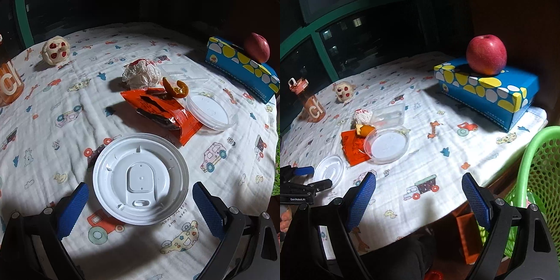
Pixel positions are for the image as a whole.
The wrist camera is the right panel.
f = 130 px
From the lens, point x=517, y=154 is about 7 in away.
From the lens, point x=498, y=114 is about 8 in away.
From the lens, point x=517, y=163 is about 7 in away.
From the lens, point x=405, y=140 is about 10 in away.
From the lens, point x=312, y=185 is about 6 in away.
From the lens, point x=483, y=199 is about 3 in away.
